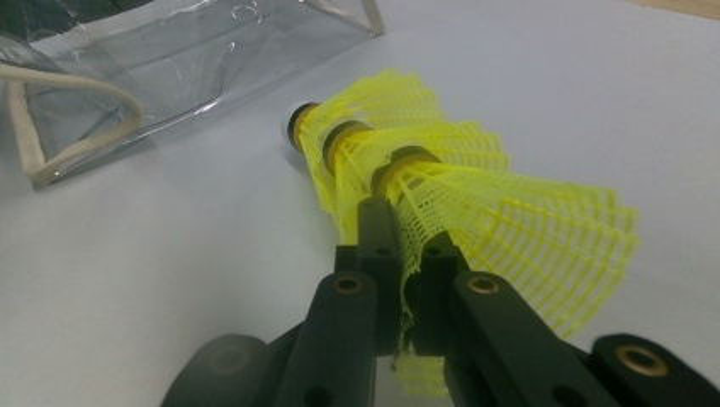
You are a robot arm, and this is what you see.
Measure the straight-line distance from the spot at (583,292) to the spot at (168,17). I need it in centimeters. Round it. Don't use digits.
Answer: Forty-two centimetres
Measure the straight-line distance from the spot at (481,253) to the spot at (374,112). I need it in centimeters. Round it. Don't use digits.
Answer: Nine centimetres
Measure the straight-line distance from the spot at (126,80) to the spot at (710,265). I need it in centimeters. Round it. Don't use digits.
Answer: Thirty-six centimetres
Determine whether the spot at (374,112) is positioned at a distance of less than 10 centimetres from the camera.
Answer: Nope
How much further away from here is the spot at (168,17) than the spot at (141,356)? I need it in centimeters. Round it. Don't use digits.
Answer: Twenty-three centimetres
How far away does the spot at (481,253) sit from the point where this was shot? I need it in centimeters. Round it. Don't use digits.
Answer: Thirteen centimetres
